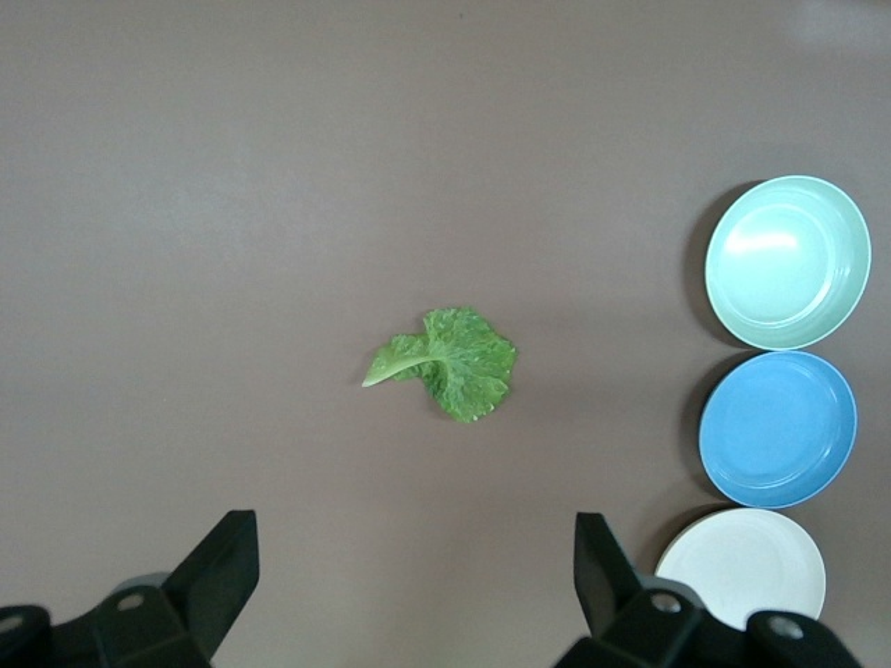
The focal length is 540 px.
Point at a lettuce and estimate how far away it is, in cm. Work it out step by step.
Position in the image: (448, 362)
Edges: (392, 338), (508, 381)
Size in the image = √((508 - 392)² + (381 - 338)²) = 124 px
True size ≈ 14.2 cm
Distance = focal length × true size / size in the image = 540 × 14.2 / 124 = 61.8 cm
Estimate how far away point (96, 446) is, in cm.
61.5
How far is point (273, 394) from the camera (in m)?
0.620
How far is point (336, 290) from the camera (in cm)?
60.8
